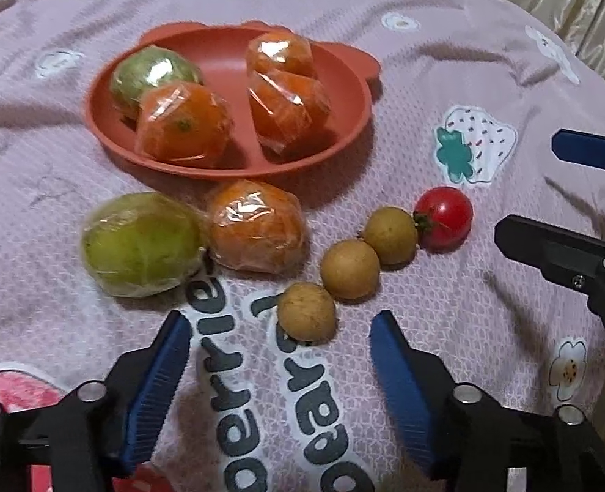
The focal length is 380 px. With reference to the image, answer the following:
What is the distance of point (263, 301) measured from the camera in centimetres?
15.1

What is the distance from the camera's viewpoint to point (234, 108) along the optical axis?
0.636ft

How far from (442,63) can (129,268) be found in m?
0.26

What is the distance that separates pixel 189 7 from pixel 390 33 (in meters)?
0.16

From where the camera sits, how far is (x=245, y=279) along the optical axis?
15.4 cm

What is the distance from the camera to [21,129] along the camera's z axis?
16.8cm

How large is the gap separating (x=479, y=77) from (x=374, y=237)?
19.1cm

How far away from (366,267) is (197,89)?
10.5cm

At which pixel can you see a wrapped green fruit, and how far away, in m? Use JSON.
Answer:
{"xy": [142, 243], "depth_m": 0.122}

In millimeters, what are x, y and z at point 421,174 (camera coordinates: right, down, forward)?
(64, -38, 193)

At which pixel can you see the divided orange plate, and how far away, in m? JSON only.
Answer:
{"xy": [352, 132], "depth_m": 0.165}

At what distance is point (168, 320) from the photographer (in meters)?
0.11

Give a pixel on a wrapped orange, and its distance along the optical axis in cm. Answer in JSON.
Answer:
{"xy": [257, 233], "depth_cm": 13.7}

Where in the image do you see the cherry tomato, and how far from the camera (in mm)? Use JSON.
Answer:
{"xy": [445, 218], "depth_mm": 165}

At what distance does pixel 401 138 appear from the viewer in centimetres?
19.7

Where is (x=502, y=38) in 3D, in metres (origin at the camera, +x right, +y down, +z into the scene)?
(0.201, -0.199, 0.291)

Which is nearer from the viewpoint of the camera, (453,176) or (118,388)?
(118,388)

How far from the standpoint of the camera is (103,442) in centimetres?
6.0

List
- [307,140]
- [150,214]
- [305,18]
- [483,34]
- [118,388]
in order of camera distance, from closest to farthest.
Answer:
[118,388]
[150,214]
[307,140]
[305,18]
[483,34]

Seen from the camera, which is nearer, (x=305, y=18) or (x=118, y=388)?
(x=118, y=388)

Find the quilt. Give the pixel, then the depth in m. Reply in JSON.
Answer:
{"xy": [492, 83], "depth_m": 0.254}

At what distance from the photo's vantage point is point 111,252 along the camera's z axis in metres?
0.12
